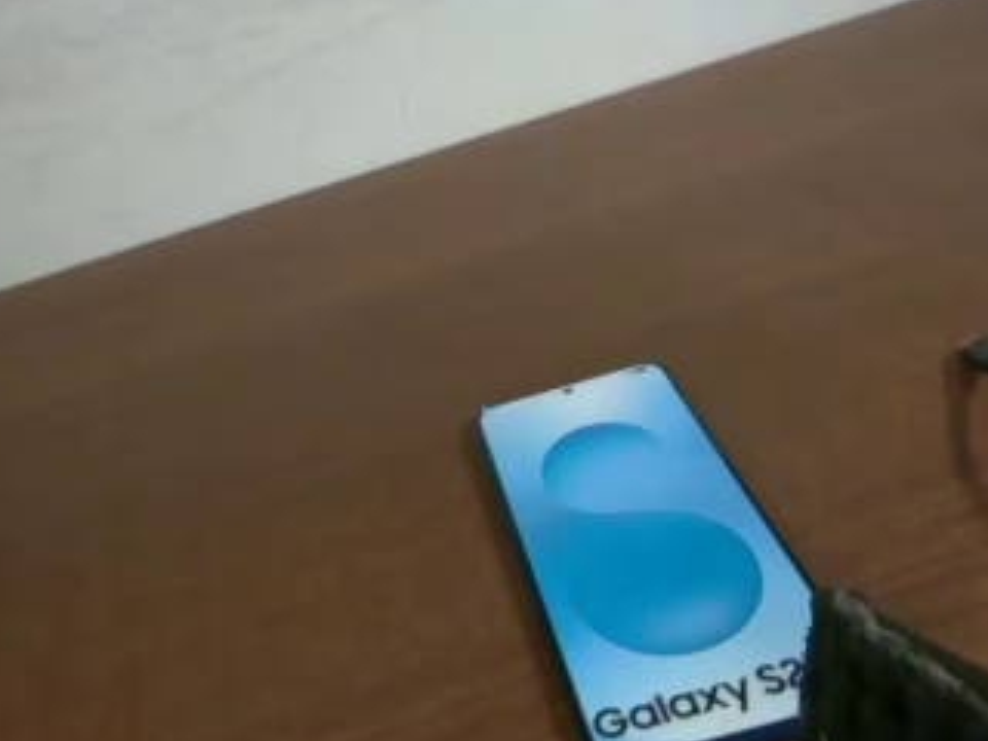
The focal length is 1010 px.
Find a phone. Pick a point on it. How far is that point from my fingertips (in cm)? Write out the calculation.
Where the fingertips would meet: pixel (338, 650), depth ≈ 9.5 cm
Phone: pixel (671, 585), depth ≈ 29.7 cm
Ahead = object depth - fingertip depth = 29.7 - 9.5 = 20.2 cm
Right of the fingertips ≈ 9.7 cm
Down from the fingertips ≈ 5.2 cm
Distance = sqrt(ahead^2 + right^2 + down^2) = sqrt(20.2^2 + 9.7^2 + 5.2^2) = 23.0 cm
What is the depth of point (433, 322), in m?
0.468
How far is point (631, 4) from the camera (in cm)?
62.1
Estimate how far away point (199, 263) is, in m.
0.587
